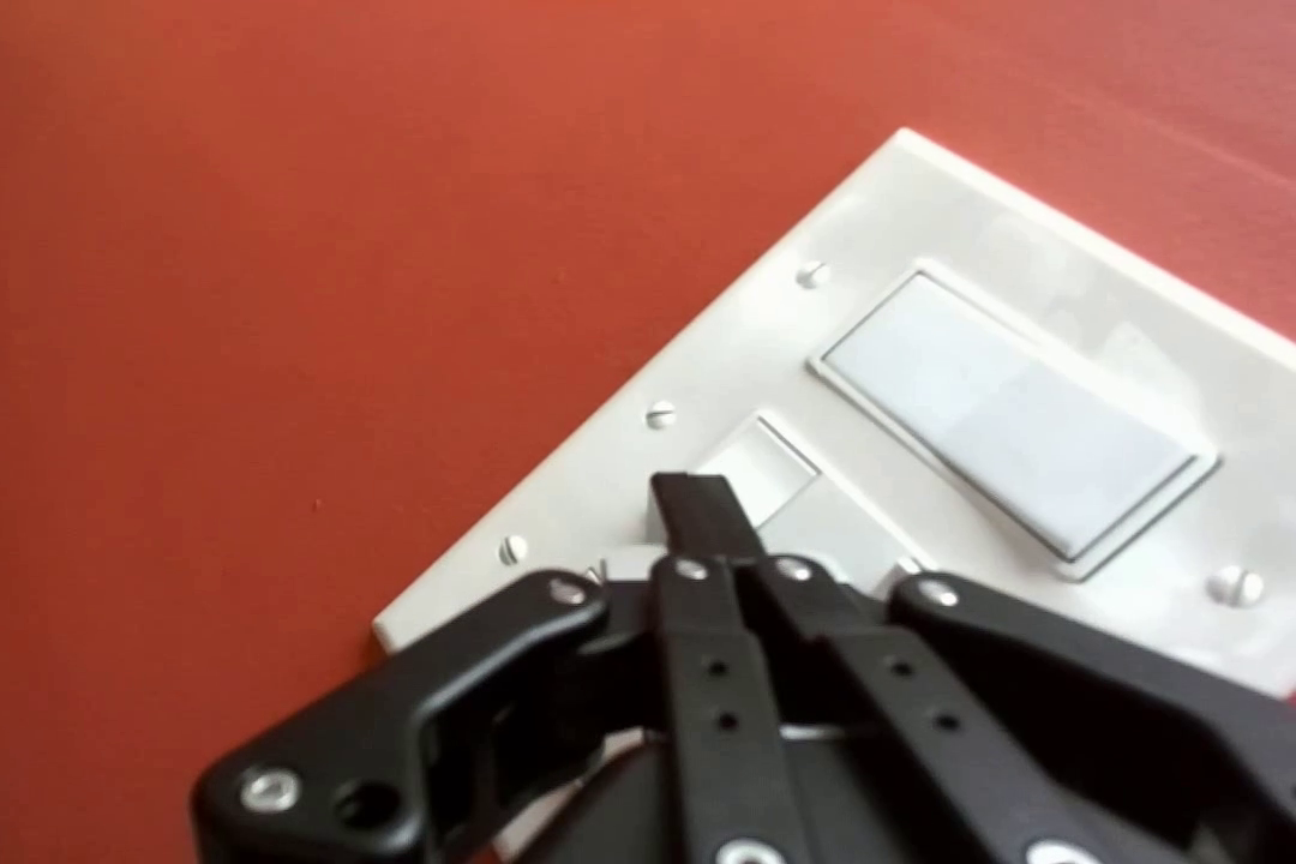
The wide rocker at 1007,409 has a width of 3.2 cm.
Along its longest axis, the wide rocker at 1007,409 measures 6.4 cm.
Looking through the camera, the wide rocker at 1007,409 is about 16.3 cm away.
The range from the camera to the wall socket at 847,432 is 17.5 cm.
